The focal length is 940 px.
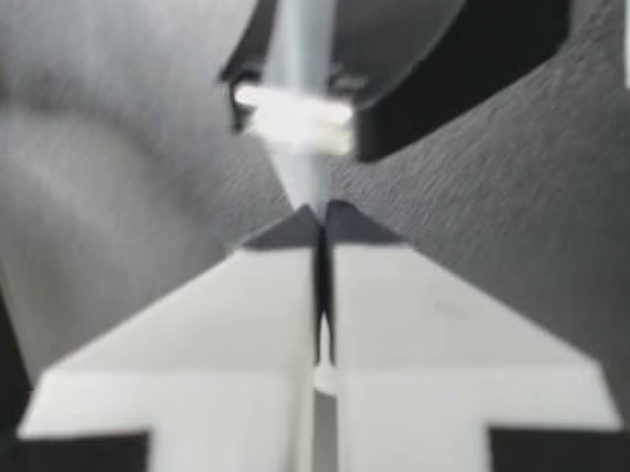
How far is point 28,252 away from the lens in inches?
16.00

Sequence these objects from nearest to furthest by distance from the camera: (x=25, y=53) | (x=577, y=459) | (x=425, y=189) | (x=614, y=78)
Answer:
1. (x=577, y=459)
2. (x=614, y=78)
3. (x=425, y=189)
4. (x=25, y=53)

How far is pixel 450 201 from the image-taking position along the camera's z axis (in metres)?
0.221

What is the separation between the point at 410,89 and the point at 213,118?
0.136m

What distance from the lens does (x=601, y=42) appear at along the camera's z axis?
0.178 meters

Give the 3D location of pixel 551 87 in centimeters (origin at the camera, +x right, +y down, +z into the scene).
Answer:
(4.8, -3.0, 19.0)

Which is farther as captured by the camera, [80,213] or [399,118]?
[80,213]

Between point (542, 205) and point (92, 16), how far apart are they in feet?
0.534

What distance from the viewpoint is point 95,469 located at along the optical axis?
6.0cm

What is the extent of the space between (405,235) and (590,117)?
6.4cm

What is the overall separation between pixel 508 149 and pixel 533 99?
0.014 meters

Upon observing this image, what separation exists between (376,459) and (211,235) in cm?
23.8

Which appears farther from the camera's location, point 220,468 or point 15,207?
point 15,207

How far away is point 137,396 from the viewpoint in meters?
0.066

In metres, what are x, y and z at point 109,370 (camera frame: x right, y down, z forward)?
(-0.015, 0.010, 0.068)

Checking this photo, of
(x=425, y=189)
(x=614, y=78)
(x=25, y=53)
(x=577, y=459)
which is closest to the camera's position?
(x=577, y=459)

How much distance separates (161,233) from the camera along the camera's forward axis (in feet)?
1.041

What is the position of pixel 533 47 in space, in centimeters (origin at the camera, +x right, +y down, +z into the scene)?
(3.7, -3.2, 15.9)

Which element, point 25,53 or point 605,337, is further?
point 25,53

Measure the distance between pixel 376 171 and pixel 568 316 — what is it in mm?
59

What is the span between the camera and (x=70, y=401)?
6.5 cm

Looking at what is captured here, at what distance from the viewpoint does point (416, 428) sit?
0.204 ft

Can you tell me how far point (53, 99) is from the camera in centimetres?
33.5
